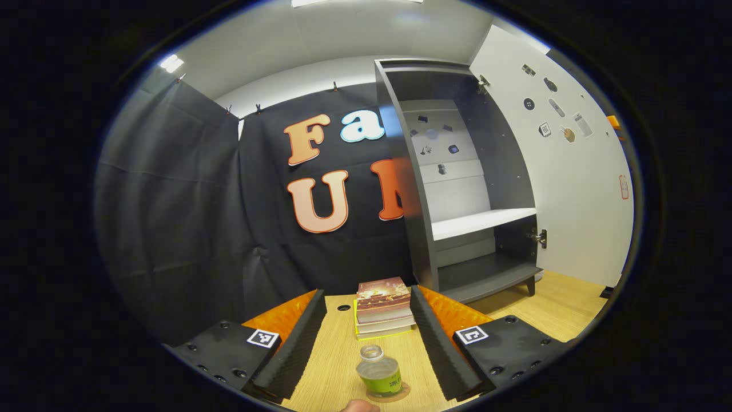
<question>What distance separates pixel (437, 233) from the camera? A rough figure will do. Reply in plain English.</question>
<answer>Pixel (437, 233) has a depth from the camera of 14 in.</answer>
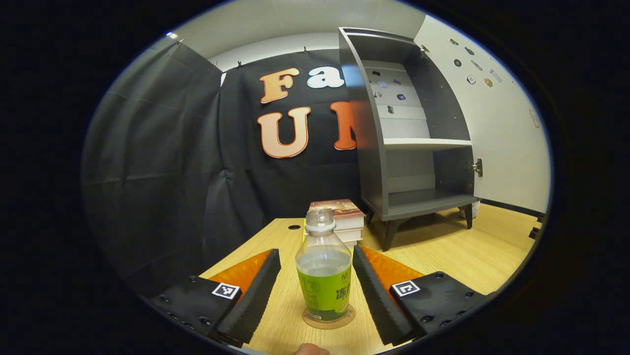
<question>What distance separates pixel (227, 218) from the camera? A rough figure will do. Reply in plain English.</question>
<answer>Pixel (227, 218) has a depth from the camera of 29 in.</answer>
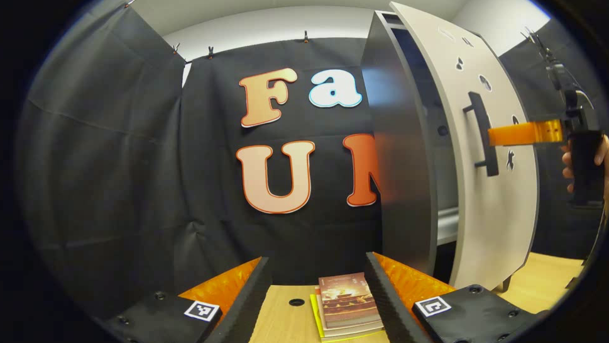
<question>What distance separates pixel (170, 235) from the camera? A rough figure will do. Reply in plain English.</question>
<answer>Pixel (170, 235) has a depth from the camera of 23 in.</answer>
